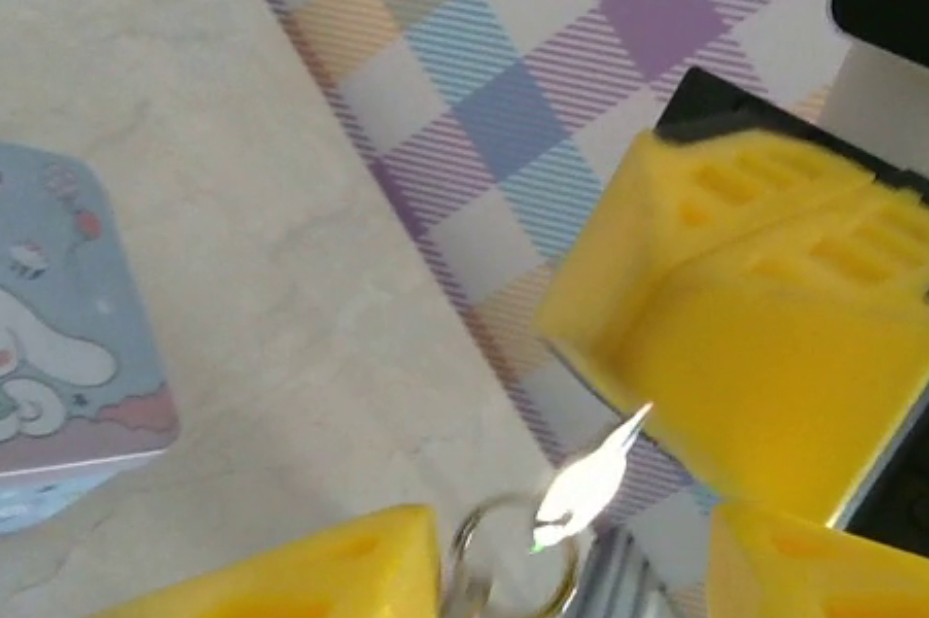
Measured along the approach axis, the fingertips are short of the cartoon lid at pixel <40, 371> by 0.15 metres.
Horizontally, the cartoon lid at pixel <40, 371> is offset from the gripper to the left.
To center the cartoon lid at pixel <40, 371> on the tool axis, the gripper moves 0.17 metres to the left and 0.08 metres down.
